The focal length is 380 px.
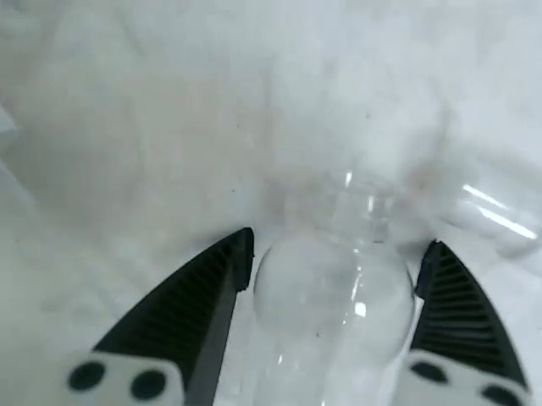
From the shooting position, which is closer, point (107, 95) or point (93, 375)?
point (93, 375)

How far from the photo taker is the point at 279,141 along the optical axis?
109 mm

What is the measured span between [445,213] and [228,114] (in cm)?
7.2

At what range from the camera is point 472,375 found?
7.6 centimetres

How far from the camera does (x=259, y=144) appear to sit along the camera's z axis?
110mm

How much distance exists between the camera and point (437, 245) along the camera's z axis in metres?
0.118

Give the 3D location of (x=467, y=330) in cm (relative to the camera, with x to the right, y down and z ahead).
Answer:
(4.4, 3.0, 8.9)

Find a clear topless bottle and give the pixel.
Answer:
(339, 296)

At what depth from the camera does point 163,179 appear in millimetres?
115

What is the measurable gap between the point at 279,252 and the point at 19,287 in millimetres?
92

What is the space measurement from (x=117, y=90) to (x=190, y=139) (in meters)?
0.023

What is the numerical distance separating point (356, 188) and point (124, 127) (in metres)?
0.070

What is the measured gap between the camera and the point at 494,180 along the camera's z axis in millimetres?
112

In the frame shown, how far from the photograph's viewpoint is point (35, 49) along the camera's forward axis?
0.100m

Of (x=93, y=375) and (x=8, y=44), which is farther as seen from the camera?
(x=8, y=44)

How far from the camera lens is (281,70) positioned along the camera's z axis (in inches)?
3.98

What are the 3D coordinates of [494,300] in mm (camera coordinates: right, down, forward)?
(73, 33, 130)
